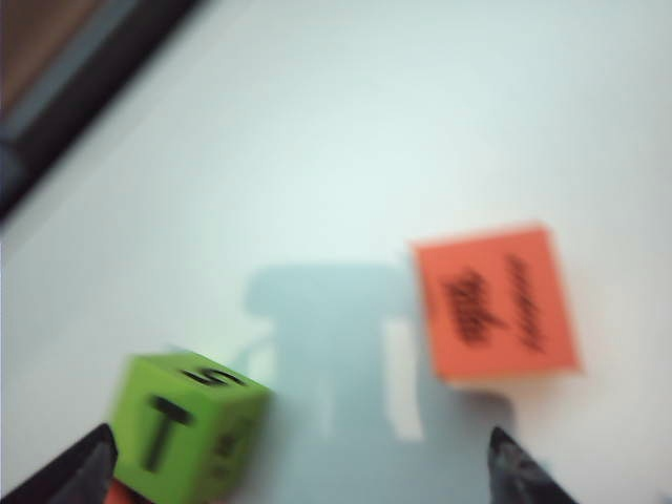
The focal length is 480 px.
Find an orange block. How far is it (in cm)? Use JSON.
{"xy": [494, 305], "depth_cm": 17.4}
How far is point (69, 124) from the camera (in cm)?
30.8
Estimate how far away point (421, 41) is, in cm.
24.9
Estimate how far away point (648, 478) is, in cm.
19.5
